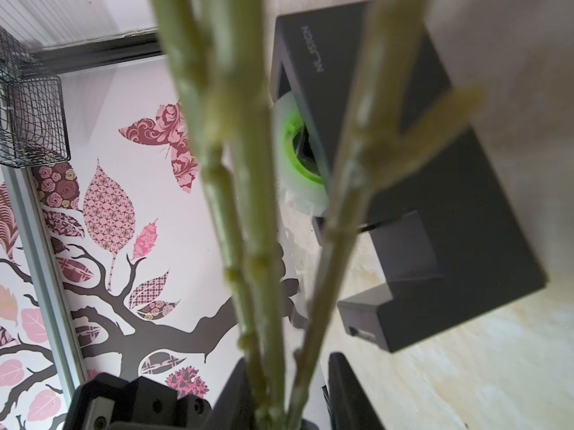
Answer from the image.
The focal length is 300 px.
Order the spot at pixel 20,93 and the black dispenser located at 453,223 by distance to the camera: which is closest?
the black dispenser located at 453,223
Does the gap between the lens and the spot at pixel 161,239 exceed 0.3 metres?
yes
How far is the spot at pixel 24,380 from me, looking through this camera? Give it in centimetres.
56 centimetres
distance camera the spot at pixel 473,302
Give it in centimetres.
10 centimetres
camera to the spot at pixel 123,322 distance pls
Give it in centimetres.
60 centimetres
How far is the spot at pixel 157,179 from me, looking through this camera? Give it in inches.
24 inches
